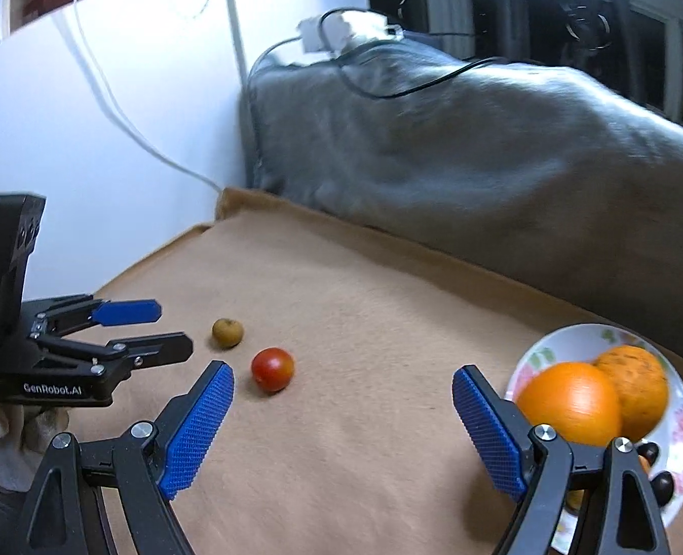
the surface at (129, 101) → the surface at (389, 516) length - 0.465 metres
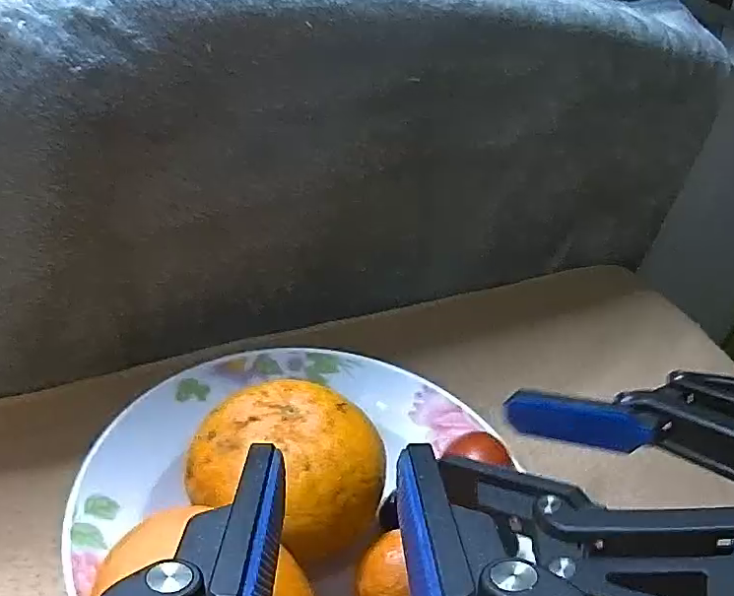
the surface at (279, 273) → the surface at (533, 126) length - 0.148 metres
